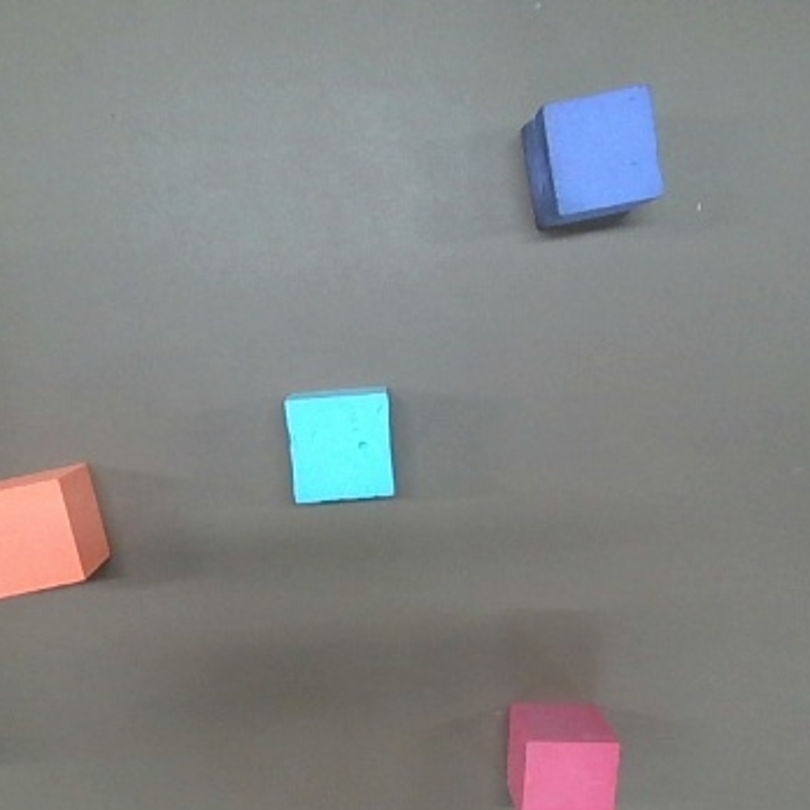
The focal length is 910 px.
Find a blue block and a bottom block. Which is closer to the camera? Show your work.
Blue block: at (587, 145), depth ~ 48.0 cm
Bottom block: at (562, 743), depth ~ 55.4 cm
Comparison: 48.0 < 55.4
Closer: blue block
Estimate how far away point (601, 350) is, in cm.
56.3
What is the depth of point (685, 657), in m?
0.605
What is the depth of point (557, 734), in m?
0.564
